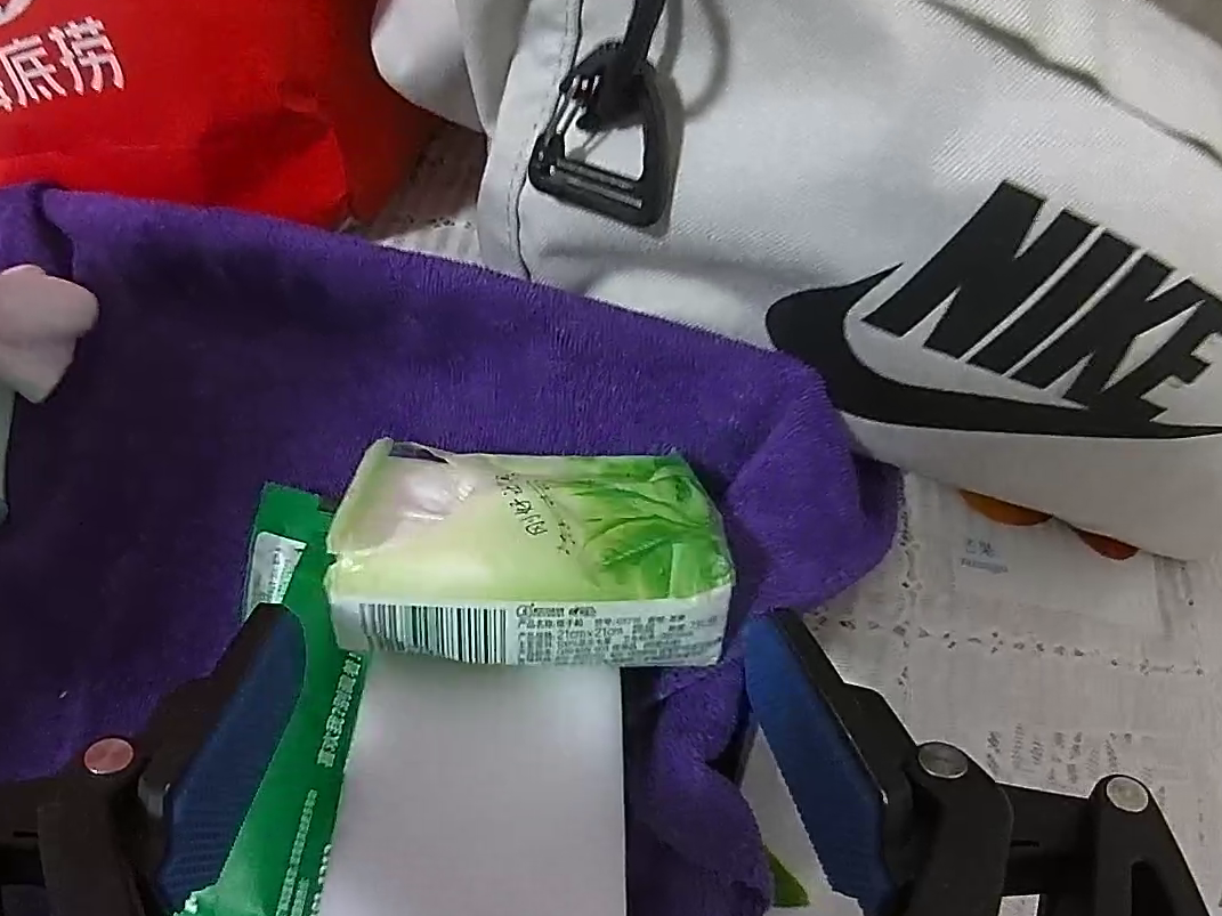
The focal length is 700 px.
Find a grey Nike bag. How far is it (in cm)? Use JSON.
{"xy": [843, 58], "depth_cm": 10.5}
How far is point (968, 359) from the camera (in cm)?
12.9
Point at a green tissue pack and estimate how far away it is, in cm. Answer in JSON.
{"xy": [469, 558], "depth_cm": 12.3}
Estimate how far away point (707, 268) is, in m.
0.15
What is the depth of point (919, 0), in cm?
9.3
